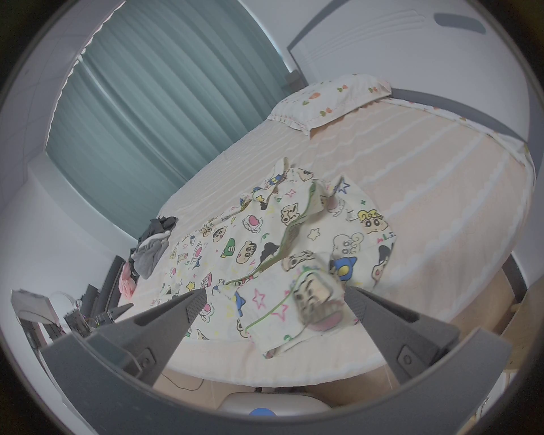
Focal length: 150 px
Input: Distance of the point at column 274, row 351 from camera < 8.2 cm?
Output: nope
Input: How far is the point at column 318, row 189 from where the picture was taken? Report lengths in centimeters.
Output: I'd estimate 21.6 cm.
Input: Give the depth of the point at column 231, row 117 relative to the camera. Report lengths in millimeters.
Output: About 1280 mm from the camera.
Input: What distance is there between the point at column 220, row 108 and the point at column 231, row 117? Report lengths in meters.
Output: 0.144 m or so.
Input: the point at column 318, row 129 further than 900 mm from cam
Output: nope
